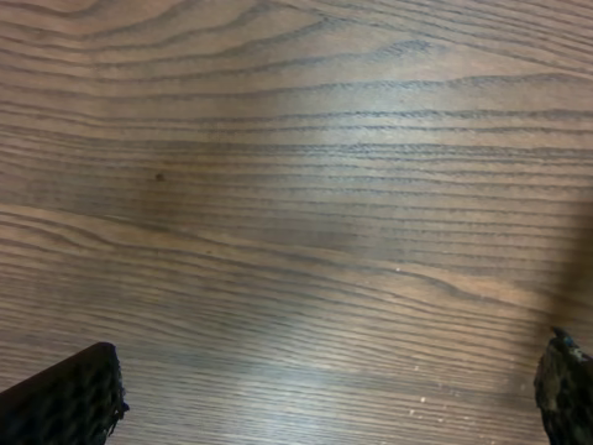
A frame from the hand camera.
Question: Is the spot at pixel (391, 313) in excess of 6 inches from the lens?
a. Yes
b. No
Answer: a

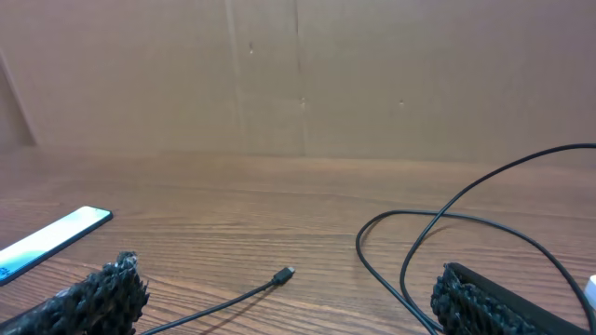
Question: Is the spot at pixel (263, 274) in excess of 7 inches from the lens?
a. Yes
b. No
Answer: a

